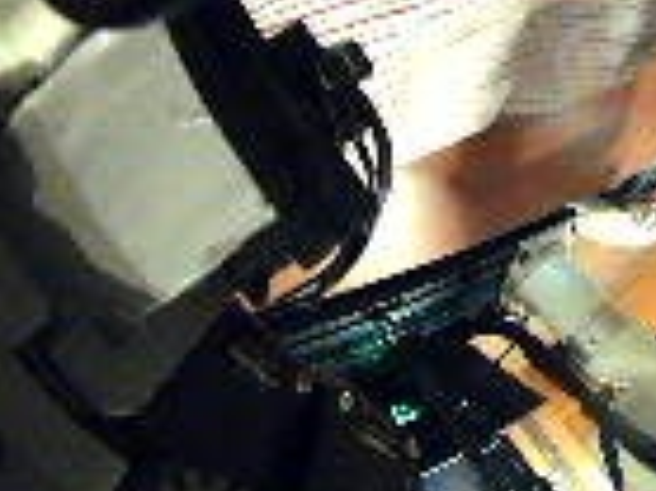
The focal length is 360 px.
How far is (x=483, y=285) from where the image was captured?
19.12 inches

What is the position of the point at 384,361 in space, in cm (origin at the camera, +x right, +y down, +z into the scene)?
(7.6, 17.2, 53.2)

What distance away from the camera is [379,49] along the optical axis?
13.0 cm

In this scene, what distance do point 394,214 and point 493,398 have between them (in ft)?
1.365

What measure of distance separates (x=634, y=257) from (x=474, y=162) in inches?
177.96

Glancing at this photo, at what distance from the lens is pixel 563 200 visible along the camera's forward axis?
0.307 m

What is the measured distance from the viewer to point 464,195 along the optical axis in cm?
24.8

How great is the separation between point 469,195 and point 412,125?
10.6cm

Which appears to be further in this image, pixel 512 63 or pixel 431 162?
pixel 431 162

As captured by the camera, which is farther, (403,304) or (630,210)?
(630,210)

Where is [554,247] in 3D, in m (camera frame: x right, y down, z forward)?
(0.329, 0.021, 0.470)

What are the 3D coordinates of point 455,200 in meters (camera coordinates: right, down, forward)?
(0.091, -0.030, 0.248)

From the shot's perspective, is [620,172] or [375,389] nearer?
[620,172]

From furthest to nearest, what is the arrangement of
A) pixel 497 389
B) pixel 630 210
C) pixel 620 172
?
pixel 630 210
pixel 497 389
pixel 620 172

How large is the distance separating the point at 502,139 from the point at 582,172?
0.474 feet

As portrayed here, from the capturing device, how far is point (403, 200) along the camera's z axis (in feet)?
0.755

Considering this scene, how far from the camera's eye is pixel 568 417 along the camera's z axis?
382.9 cm

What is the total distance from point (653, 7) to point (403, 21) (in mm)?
198

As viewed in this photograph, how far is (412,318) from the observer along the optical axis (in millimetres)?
473

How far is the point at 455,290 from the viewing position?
461mm

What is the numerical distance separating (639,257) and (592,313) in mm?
4432

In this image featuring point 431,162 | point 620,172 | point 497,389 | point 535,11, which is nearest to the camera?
point 535,11

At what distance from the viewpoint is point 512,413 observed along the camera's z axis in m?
0.465
